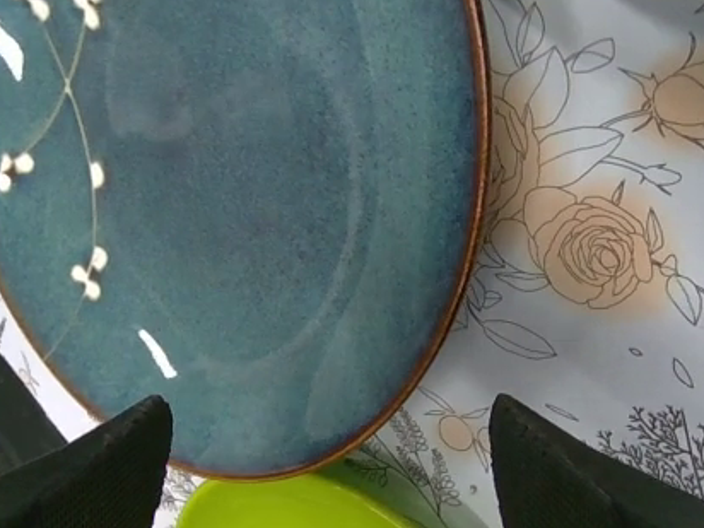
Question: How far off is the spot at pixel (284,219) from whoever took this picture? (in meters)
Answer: 0.200

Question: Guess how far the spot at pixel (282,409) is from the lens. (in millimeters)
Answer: 202

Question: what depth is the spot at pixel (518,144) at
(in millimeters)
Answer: 168

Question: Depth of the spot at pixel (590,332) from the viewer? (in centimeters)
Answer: 16.8

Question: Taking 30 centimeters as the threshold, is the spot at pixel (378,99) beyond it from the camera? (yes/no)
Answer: No

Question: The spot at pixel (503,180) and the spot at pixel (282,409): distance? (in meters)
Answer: 0.093

